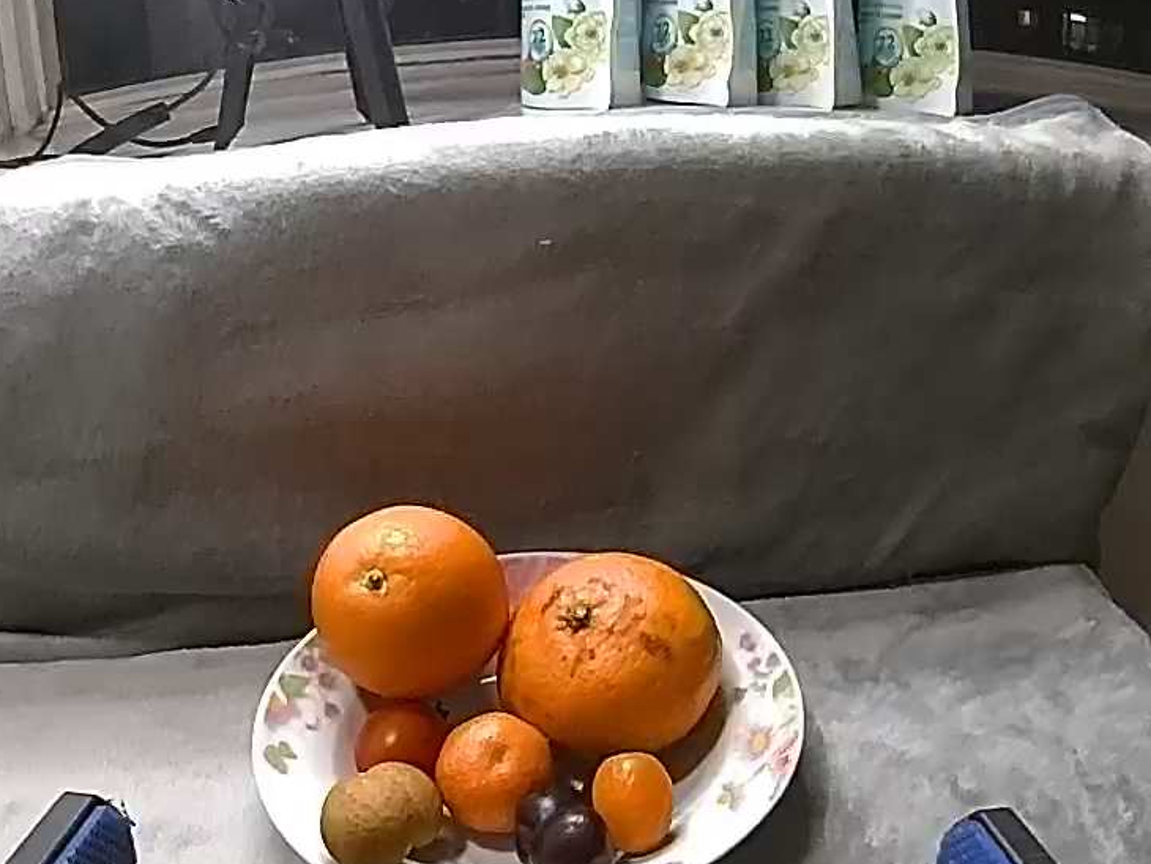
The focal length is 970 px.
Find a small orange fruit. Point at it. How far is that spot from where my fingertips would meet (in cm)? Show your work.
Where the fingertips would meet: at (535, 801), depth: about 12.9 cm
Small orange fruit: at (499, 759), depth: about 28.7 cm
Ahead = object depth - fingertip depth = 28.7 - 12.9 = 15.8 cm
Right of the fingertips: about -1.0 cm
Down from the fingertips: about 3.1 cm
Total distance = sqrt(ahead^2 + right^2 + down^2) = sqrt(15.8^2 + (-1.0)^2 + 3.1^2) = 16.1 cm
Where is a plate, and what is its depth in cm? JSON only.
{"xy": [735, 765], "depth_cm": 29.5}
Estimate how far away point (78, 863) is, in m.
0.095
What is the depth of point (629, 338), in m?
0.348
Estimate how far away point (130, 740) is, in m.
0.348
